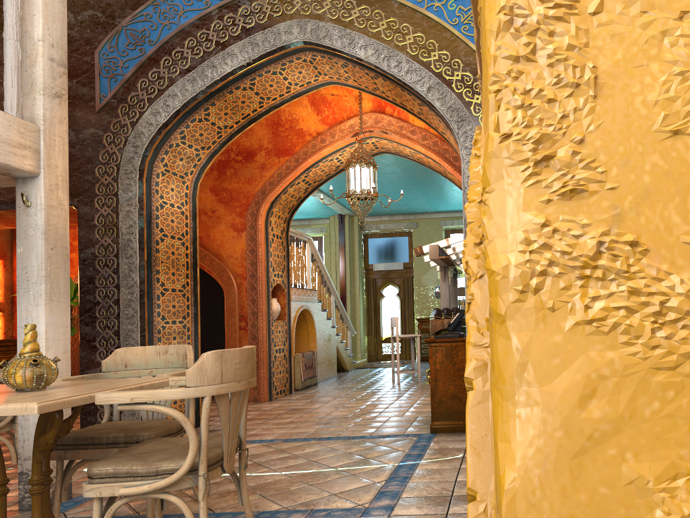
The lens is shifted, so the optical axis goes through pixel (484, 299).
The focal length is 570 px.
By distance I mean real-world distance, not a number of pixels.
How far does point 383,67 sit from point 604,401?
649cm

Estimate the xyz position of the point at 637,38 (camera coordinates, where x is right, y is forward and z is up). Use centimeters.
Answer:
(12, 45, 21)

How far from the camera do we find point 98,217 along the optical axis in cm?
645

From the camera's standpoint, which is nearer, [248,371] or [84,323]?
[248,371]

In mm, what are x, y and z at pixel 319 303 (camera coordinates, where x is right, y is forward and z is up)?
(-3547, 12393, -79)

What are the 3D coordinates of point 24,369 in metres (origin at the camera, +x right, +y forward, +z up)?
(-2.24, 2.80, -0.34)

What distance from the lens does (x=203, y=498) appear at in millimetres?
2707

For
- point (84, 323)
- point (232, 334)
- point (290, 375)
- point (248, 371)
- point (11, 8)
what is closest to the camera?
point (248, 371)

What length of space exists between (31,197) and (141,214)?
7.23ft

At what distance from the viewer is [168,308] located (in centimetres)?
684

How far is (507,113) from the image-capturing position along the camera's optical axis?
45 centimetres

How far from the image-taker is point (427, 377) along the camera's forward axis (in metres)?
11.2

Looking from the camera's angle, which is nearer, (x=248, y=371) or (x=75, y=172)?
(x=248, y=371)

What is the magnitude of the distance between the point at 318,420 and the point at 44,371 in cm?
481

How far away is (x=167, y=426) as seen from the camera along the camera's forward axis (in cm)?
368

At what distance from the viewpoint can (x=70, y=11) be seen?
6529 millimetres

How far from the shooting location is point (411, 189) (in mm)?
14056

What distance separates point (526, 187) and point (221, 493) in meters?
4.73

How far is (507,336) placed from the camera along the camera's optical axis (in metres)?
0.45

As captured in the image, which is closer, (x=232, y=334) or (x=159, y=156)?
(x=159, y=156)

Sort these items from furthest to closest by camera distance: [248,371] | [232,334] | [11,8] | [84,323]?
[232,334]
[84,323]
[11,8]
[248,371]

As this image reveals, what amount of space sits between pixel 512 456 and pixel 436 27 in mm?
6710

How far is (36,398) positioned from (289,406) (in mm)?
6576
